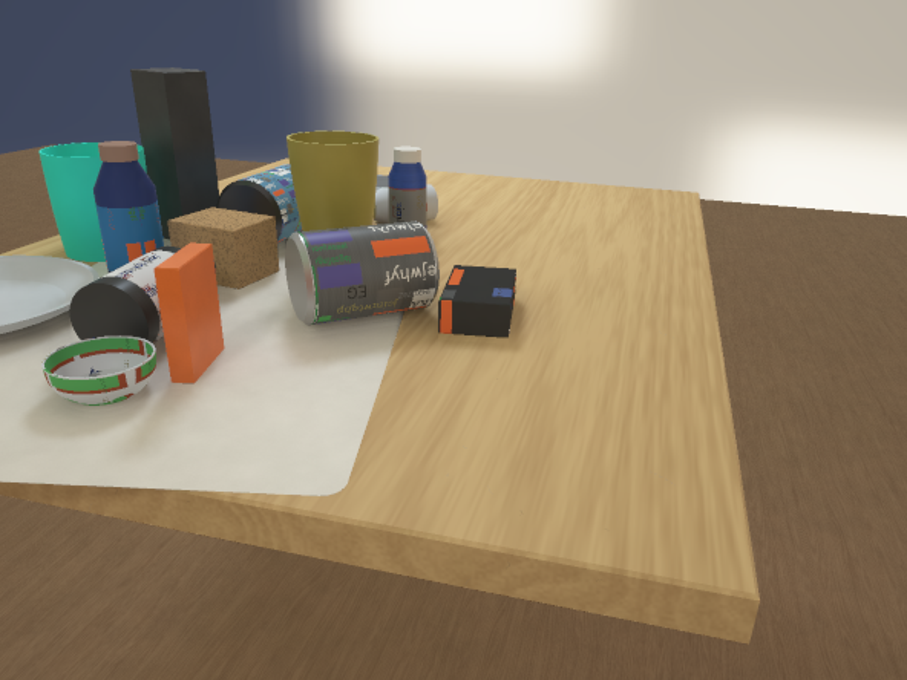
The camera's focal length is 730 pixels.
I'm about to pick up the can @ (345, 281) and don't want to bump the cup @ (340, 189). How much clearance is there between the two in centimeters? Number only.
3.7

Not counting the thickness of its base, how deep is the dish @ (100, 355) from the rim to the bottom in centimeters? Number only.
2.1

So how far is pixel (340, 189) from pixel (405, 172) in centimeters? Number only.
17.0

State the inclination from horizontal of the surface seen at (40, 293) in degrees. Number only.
0

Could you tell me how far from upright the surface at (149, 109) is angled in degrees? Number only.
0

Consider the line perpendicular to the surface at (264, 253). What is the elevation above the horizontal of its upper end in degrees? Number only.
0

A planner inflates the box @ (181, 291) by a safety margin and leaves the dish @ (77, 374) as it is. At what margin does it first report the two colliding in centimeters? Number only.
0.7

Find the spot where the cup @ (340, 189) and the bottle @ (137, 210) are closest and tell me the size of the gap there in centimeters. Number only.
11.8

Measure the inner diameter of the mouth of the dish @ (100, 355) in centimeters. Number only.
6.3

